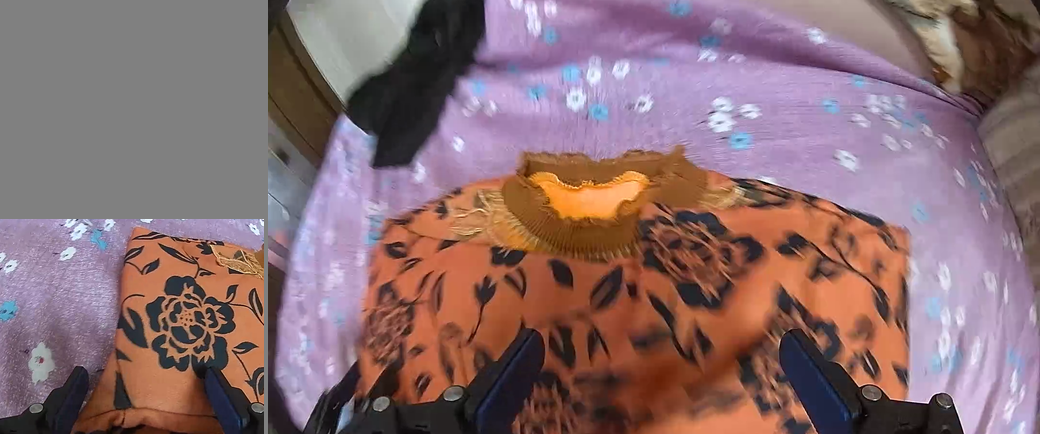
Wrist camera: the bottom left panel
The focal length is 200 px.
1. What distance is the purple flowered bedsheet @ (3,296) from the camera at? No need to be exact.
151 millimetres
2. please estimate depth for point (83,288)
No need to be exact.
161 millimetres
3. I need the actual distance from point (106,251) to the purple flowered bedsheet @ (3,296), not the on-screen one. No need to be exact.
113 millimetres
4. distance from camera to point (207,267)? No need to be exact.
165 millimetres
5. what depth is point (67,426) at
No need to be exact.
79 millimetres
6. Estimate the real-world distance between point (68,371) and point (64,408). No need to be exact.
46 millimetres
7. Between point (64,408) and point (68,371), which is nearer the lens?
Point (64,408)
